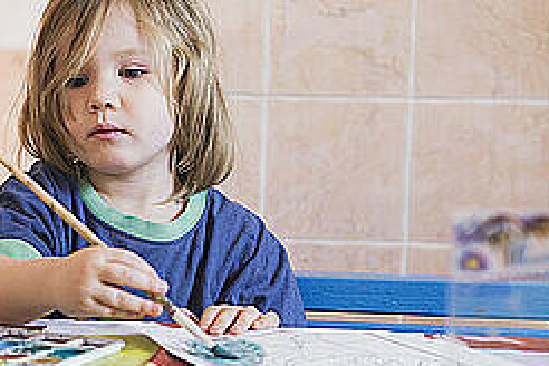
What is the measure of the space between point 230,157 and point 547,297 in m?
0.90

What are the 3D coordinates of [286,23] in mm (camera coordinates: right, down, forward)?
(17, -242, 1814)

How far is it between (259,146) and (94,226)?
0.48m

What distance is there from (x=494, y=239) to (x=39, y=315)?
1.73 feet

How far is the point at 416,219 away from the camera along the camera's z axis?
181 centimetres

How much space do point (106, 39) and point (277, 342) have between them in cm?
54

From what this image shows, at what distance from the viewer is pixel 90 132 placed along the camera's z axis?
4.34 feet

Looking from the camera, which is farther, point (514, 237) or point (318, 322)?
point (318, 322)

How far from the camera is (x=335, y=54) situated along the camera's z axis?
1.82 metres

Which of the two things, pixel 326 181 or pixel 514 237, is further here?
pixel 326 181

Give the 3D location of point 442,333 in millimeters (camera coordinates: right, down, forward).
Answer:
(152, 136, 1057)

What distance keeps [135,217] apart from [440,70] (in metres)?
0.60

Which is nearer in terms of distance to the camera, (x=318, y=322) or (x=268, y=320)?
(x=268, y=320)

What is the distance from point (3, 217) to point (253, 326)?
0.35 m

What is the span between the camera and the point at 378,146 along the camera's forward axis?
1.81 m

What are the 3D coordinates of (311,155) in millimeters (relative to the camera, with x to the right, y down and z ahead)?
(56, -42, 1823)

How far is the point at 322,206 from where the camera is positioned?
183cm

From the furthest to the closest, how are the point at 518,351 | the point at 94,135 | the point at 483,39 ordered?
the point at 483,39, the point at 94,135, the point at 518,351

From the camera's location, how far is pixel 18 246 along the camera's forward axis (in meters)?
1.16

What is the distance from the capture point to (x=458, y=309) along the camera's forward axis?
667 mm

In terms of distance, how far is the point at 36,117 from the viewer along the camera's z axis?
142 centimetres

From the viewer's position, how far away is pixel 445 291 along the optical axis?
54.4 inches

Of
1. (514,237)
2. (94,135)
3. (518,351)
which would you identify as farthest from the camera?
(94,135)
